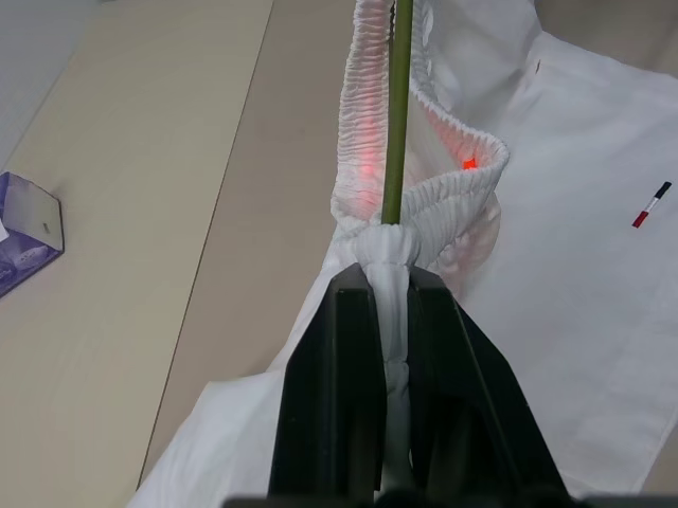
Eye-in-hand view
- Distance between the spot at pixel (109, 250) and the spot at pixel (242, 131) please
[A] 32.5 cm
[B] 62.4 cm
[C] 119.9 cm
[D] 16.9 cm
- [D] 16.9 cm
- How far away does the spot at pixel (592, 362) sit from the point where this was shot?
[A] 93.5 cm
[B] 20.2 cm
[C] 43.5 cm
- [B] 20.2 cm
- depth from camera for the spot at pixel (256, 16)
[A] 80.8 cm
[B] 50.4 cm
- [B] 50.4 cm
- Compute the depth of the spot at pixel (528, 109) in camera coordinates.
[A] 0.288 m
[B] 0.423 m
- [A] 0.288 m
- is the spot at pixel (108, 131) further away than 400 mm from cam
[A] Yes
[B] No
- [A] Yes
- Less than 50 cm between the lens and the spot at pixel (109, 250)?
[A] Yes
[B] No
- [A] Yes
